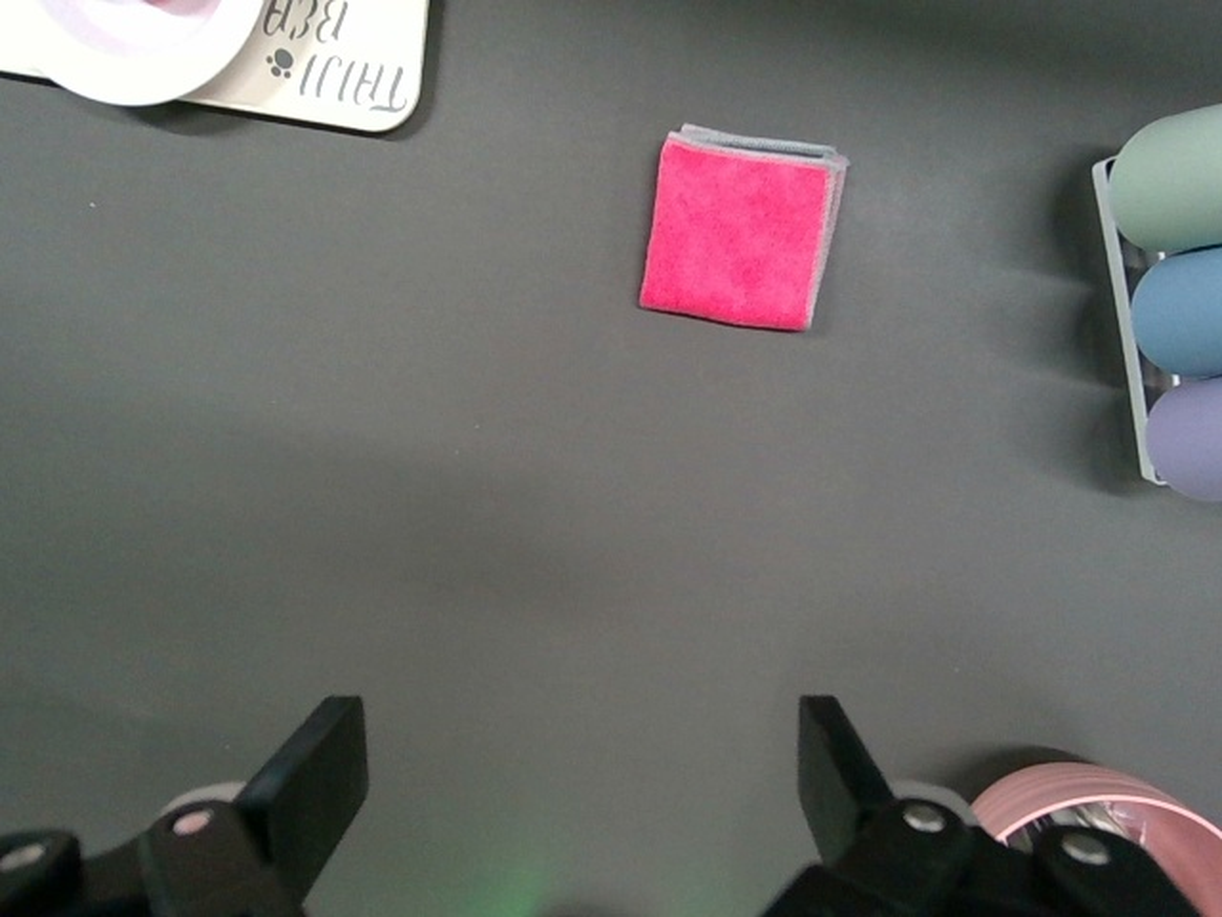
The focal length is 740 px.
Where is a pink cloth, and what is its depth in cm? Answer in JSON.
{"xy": [741, 230], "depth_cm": 50.1}
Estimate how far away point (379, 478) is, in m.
0.583
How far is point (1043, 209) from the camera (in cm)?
49.2
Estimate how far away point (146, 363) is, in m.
0.585
